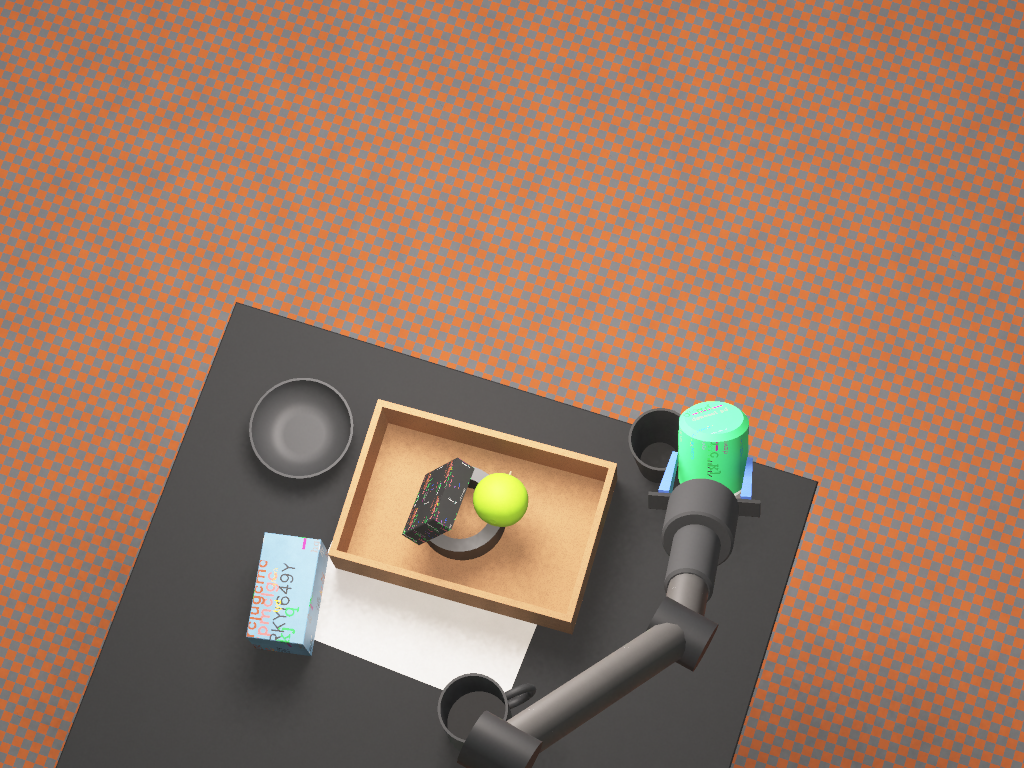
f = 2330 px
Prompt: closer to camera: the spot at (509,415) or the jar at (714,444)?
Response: The jar at (714,444).

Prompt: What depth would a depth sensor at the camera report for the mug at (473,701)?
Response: Approx. 2.78 m.

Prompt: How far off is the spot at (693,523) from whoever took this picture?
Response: Approx. 2.37 m.

